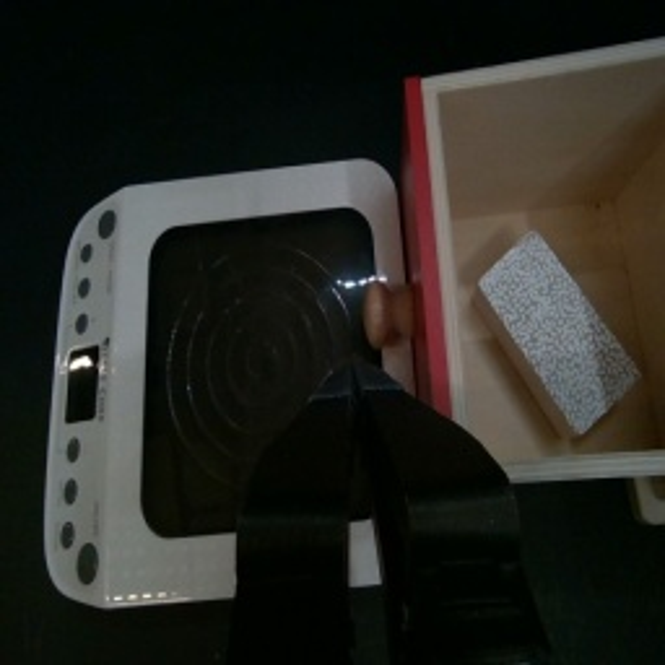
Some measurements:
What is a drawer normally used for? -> Storing items.
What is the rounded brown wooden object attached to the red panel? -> A drawer knob.
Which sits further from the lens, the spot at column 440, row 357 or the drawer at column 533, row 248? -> drawer at column 533, row 248
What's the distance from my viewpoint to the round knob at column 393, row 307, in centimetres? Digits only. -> 17.9
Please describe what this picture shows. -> A black gripper is positioned near the knob of an open wooden drawer with a red front, which holds a patterned block, beside a white toy cooktop on a dark surface.
